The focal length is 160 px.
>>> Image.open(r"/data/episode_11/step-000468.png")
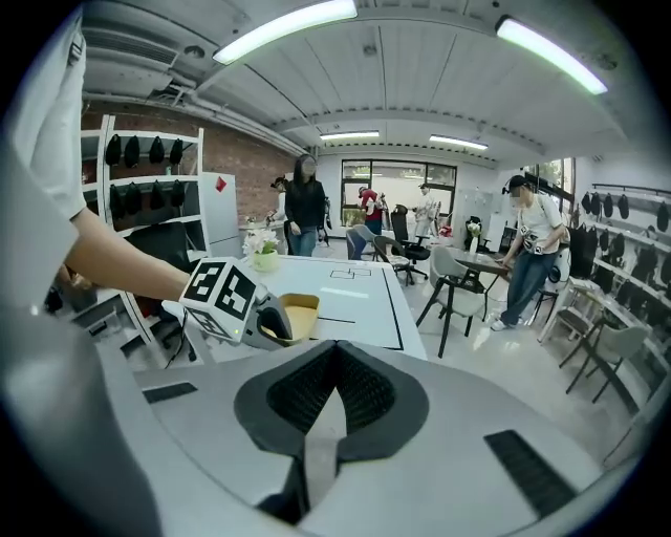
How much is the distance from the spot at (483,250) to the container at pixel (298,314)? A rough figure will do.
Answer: around 497 centimetres
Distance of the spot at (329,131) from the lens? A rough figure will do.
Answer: around 314 centimetres
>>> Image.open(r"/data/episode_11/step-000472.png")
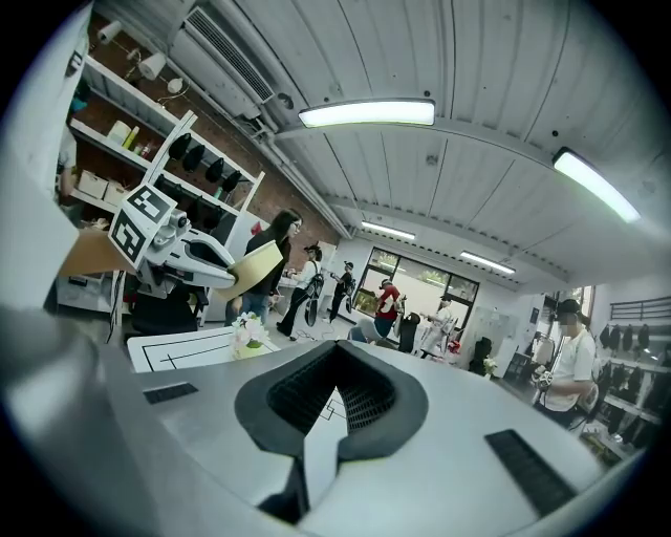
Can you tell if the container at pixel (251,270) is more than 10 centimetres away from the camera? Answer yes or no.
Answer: yes
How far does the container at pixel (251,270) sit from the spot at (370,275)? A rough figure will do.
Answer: around 481 centimetres
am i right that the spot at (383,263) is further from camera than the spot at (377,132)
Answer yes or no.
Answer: yes
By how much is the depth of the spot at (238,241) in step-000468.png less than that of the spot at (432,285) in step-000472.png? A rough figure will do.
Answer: 209 centimetres
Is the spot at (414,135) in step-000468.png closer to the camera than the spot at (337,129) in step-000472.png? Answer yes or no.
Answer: no
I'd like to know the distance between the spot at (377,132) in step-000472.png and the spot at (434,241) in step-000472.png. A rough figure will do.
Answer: around 302 centimetres
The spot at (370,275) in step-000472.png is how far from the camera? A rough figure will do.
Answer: around 488 centimetres
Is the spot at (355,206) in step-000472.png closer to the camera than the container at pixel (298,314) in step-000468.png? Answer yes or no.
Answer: no
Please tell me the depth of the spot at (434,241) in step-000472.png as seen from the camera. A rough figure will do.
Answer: around 358 centimetres
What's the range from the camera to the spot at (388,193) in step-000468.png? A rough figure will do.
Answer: around 440 centimetres
